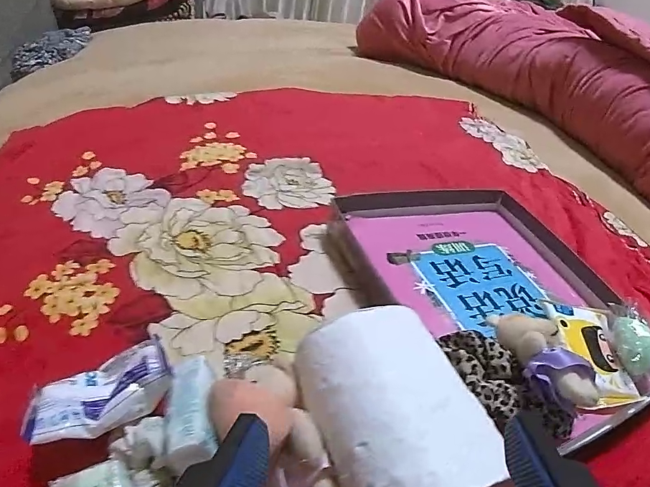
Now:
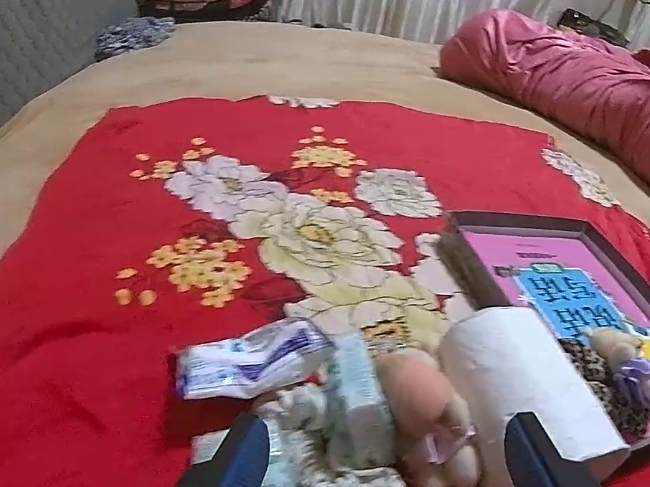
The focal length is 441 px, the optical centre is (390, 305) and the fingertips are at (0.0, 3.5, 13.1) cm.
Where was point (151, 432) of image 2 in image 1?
[18, 477]
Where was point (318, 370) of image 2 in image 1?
[163, 401]
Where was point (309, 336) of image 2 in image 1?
[149, 364]
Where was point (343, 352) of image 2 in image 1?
[178, 381]
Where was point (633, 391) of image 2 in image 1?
[544, 389]
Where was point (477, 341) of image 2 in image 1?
[329, 355]
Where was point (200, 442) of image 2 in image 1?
out of view
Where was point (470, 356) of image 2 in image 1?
[321, 374]
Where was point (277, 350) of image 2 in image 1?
[119, 383]
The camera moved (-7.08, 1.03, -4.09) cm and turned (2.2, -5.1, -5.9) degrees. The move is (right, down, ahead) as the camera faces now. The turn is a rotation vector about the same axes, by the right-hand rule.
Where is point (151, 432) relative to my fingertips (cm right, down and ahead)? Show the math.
Same point in image 1: (18, 477)
Lens distortion: too large to triangulate
Estimated depth: about 24.1 cm
Right of the camera: about -15.1 cm
Down from the camera: about 8.0 cm
Offset = (right, down, depth) - fingertips = (-15.1, 8.0, 24.1) - (0.0, 3.5, 13.1) = (-15.1, 4.5, 11.0) cm
Between the fingers? no
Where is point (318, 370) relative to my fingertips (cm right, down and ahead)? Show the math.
Same point in image 1: (163, 401)
Lens distortion: too large to triangulate
Estimated depth: about 27.4 cm
Right of the camera = (x - centre x) * depth / focal length = (318 - 390) * 27.4 / 441 = -4.5 cm
Down from the camera = (y - centre y) * depth / focal length = (370 - 305) * 27.4 / 441 = 4.0 cm
Offset = (right, down, depth) - fingertips = (-4.5, 4.0, 27.4) - (0.0, 3.5, 13.1) = (-4.5, 0.5, 14.3) cm
Between the fingers? no
